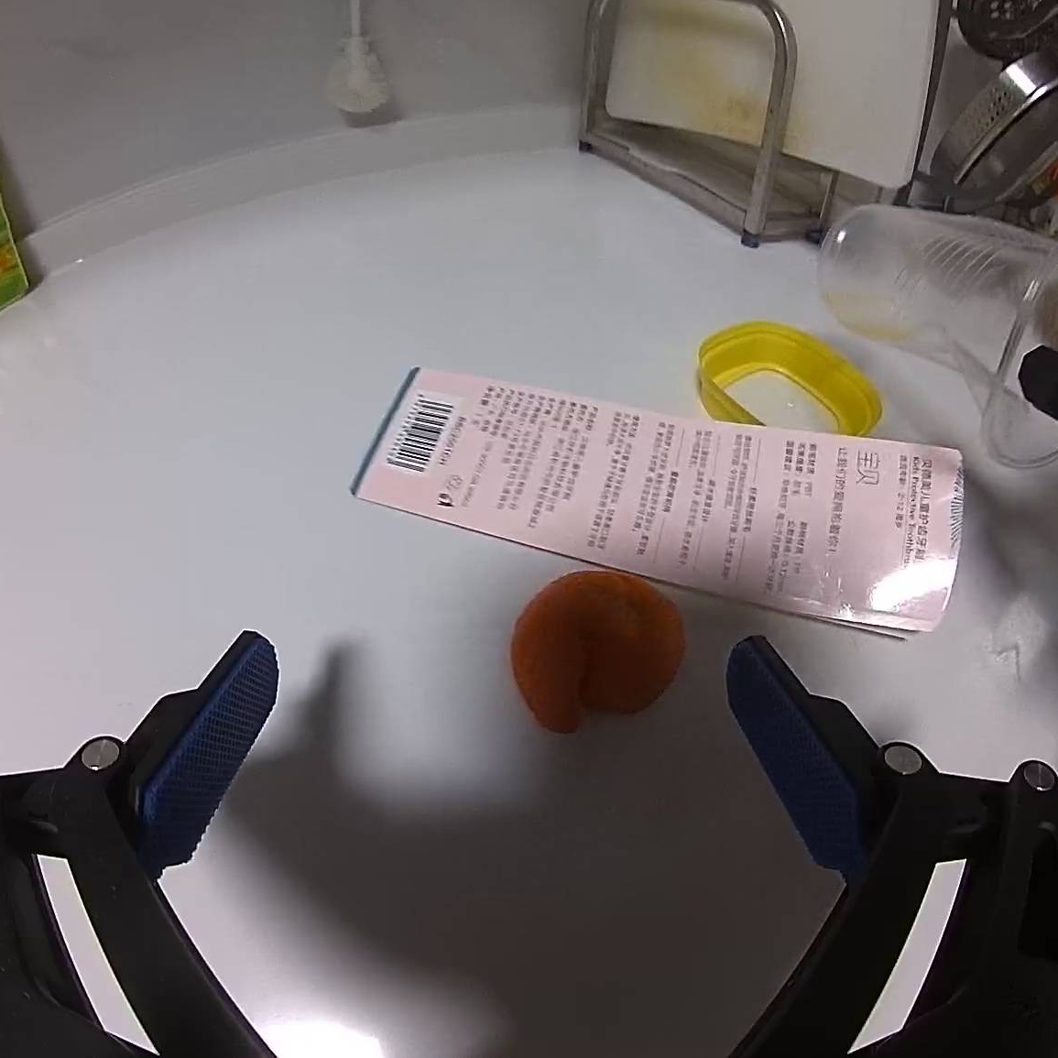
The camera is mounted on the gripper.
[request] Suppose the picture is drawn on a screen starting at its top row. Which shows up first, the orange peel or the pink printed card at [657, 492]?
[reply] the pink printed card
[request] If you slide a sheet of paper down over the printed photo from its top edge, which of the pink printed card at [657, 492] or the orange peel gets hidden first?
[reply] the pink printed card
